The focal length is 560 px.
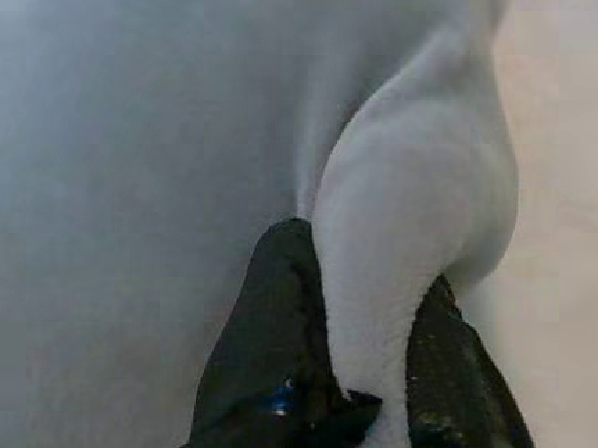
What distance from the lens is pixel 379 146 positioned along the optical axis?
85 millimetres

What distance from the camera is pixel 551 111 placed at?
386mm

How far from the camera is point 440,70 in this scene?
110mm

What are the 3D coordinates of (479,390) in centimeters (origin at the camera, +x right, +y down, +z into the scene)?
(1.9, 1.8, 6.1)

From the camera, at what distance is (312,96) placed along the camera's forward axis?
10.5 cm

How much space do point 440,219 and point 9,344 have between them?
0.066 m

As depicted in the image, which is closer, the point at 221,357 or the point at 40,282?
the point at 221,357

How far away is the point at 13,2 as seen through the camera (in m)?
0.107

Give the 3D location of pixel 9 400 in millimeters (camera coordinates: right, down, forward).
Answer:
(-42, 26, 82)

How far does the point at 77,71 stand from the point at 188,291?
1.80 inches

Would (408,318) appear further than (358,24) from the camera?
No

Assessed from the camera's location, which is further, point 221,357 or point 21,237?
point 21,237

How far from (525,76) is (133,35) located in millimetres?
387

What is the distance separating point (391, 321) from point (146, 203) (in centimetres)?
4.9

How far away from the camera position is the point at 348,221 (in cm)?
7.3

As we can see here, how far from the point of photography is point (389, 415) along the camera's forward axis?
2.37 inches

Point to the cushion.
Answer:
(412,225)

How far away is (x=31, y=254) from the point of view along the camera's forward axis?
0.291ft
